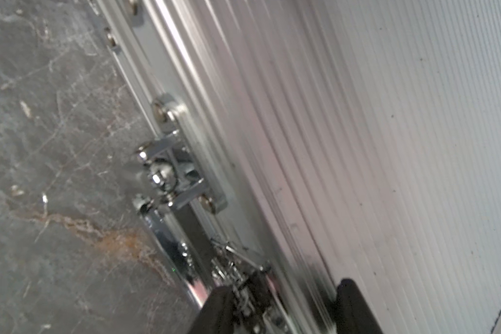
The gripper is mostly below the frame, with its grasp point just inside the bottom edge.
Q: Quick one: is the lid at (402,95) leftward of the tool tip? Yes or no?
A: no
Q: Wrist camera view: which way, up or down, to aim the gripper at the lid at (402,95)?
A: up
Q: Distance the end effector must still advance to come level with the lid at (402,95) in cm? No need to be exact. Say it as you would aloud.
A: five centimetres
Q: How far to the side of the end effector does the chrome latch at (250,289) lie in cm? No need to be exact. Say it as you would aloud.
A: left: one centimetre
